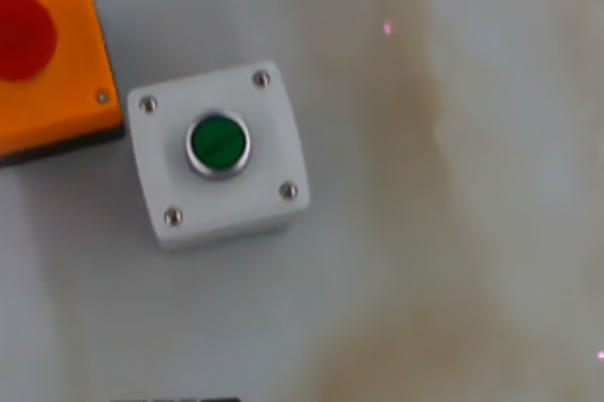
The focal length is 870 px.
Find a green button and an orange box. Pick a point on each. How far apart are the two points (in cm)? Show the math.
Green button: at (219, 134), depth ≈ 38.3 cm
Orange box: at (26, 74), depth ≈ 38.9 cm
Difference in the image plane ≈ 9.0 cm
Depth difference = 38.9 − 38.3 = 0.6 cm
Total distance = √(difference in the image plane² + depth difference²) = √(9.0² + 0.6²) = 9.0 cm
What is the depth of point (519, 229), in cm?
45.8
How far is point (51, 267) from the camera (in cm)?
46.0
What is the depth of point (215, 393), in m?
0.45
